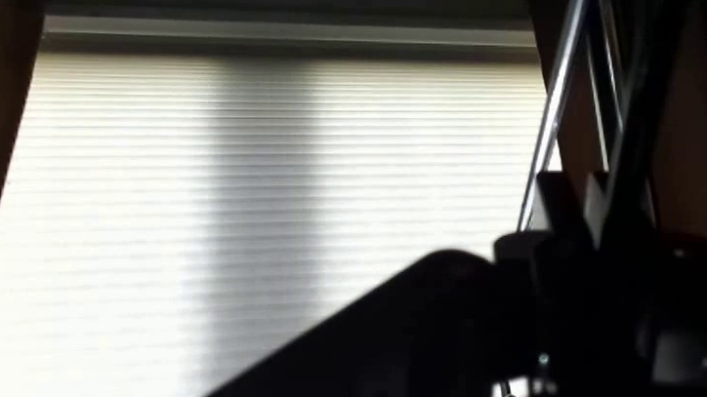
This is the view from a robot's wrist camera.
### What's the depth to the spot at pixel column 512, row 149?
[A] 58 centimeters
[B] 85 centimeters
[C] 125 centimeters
C

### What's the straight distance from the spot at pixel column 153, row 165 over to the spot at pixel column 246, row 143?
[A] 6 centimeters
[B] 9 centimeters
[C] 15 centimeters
C

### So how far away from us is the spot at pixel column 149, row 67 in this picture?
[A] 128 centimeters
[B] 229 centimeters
A

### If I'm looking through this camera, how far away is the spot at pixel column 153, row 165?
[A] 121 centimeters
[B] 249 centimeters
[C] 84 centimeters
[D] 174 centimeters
A

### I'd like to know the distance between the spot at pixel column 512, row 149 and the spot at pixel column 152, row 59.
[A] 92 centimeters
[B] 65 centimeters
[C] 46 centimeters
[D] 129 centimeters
B

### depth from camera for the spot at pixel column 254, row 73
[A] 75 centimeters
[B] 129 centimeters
B

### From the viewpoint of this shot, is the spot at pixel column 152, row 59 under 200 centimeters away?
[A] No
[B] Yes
B

